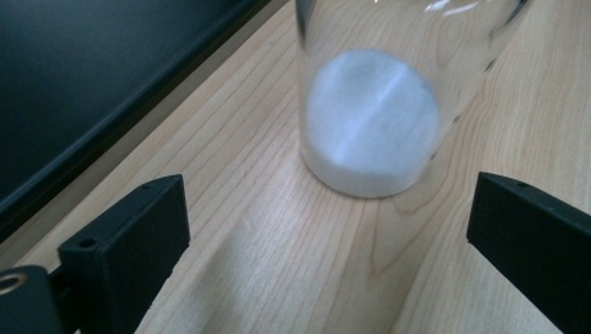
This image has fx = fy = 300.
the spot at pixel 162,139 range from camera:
12.9 cm
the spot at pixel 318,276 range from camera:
10.0 cm
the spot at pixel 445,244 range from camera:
10.6 cm
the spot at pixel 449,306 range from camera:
9.6 cm
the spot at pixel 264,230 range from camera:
10.7 cm
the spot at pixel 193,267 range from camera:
10.0 cm
